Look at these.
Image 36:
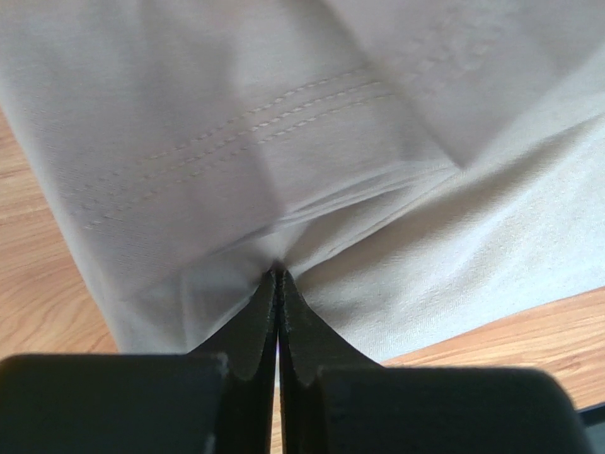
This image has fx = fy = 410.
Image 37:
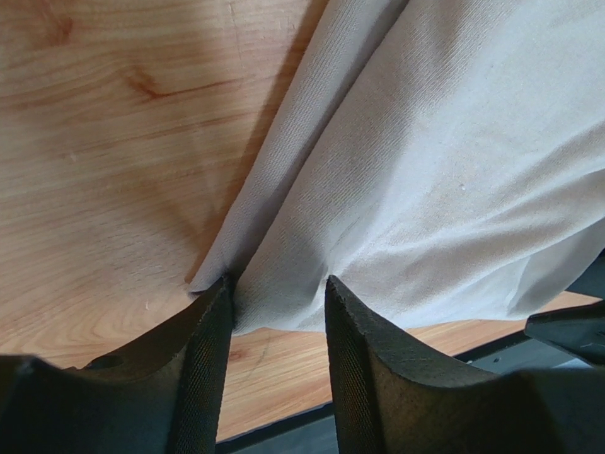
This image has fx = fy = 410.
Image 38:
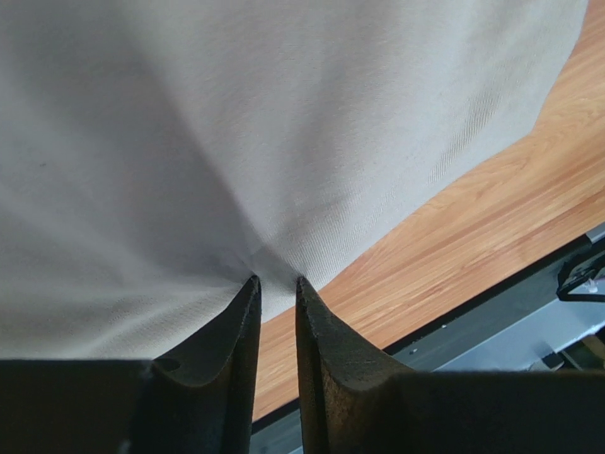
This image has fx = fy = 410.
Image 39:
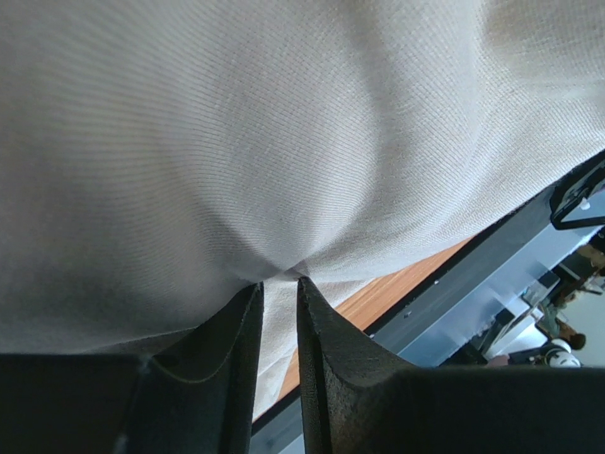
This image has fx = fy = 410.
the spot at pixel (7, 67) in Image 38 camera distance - 3.6 in
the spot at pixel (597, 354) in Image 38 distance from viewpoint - 145.6 in
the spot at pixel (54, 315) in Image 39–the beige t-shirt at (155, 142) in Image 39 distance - 2.2 in
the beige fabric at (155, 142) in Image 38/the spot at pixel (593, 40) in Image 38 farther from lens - the spot at pixel (593, 40) in Image 38
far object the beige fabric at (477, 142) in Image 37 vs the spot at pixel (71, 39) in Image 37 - the beige fabric at (477, 142) in Image 37
